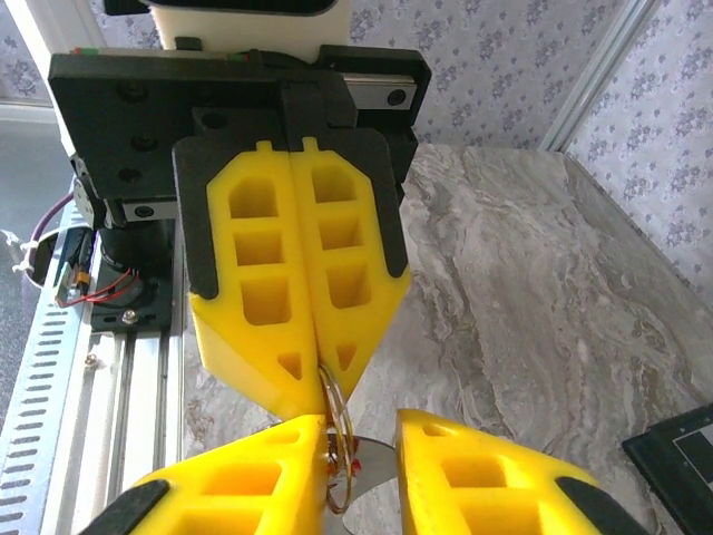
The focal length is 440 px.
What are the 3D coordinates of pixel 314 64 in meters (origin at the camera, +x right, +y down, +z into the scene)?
(-0.013, -0.061, 0.129)

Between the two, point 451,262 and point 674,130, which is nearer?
point 451,262

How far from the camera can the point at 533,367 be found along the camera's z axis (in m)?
0.486

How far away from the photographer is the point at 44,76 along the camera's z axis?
13.81 inches

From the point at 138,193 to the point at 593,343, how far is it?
547 millimetres

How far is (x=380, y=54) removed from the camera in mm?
128

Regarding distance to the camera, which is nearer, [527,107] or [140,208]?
[140,208]

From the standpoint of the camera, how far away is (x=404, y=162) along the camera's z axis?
15.2cm

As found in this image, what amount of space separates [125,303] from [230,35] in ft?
1.232

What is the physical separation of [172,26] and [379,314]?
92 mm

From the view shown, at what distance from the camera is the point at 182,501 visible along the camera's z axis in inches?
2.36

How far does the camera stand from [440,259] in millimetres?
574

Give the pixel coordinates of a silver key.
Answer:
(379, 459)

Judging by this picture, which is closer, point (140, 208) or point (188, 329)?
point (140, 208)

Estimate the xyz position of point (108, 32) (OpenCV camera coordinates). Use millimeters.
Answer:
(-332, -313, 573)

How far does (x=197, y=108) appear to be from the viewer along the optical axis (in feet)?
0.352

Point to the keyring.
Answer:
(343,440)

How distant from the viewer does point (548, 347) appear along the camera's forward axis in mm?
511

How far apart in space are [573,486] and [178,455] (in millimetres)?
358
